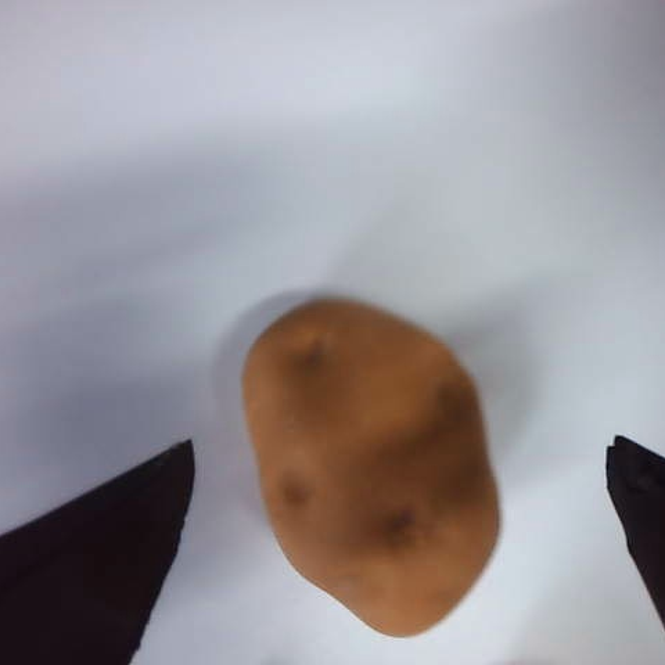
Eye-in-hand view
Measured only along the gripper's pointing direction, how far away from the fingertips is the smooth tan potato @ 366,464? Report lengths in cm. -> About 2cm along the axis.
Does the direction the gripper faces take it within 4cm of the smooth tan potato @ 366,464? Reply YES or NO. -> YES.
